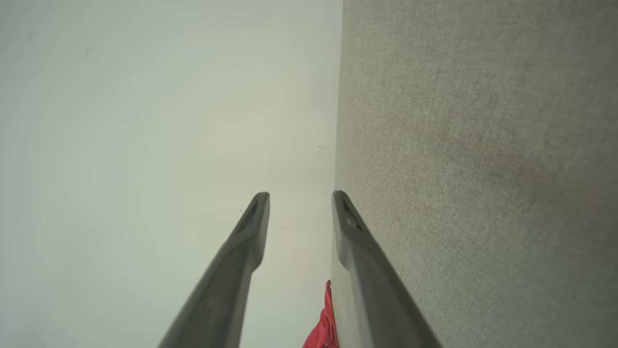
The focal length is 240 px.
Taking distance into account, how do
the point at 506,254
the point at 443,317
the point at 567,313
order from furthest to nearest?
1. the point at 443,317
2. the point at 506,254
3. the point at 567,313

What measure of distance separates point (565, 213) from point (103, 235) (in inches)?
32.11

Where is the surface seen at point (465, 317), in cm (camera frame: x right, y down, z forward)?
(10.6, 8.6, 15.8)

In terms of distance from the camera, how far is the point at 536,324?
0.369ft

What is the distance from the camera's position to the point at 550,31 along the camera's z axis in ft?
0.309

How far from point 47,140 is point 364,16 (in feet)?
2.266

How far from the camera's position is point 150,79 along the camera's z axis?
1.574ft

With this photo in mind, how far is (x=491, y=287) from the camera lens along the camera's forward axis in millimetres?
136

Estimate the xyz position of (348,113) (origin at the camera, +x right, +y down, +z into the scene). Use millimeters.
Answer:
(59, -120, 357)

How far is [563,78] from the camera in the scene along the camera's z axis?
0.302 feet

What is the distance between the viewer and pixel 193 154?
54.6cm

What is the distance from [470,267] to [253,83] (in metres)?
0.510

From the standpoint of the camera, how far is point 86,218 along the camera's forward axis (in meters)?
0.569

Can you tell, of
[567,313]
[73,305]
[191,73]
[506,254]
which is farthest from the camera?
[73,305]

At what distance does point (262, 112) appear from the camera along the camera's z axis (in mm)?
531

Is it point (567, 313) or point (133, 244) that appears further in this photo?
point (133, 244)

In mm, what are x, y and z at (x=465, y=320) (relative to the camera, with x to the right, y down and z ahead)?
(106, 87, 157)

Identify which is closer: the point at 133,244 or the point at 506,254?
the point at 506,254

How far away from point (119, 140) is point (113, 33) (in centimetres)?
21.3

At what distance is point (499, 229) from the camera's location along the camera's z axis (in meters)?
0.128

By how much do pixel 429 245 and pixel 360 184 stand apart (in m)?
0.144

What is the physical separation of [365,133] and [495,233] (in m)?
0.191

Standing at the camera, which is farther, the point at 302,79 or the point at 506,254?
the point at 302,79
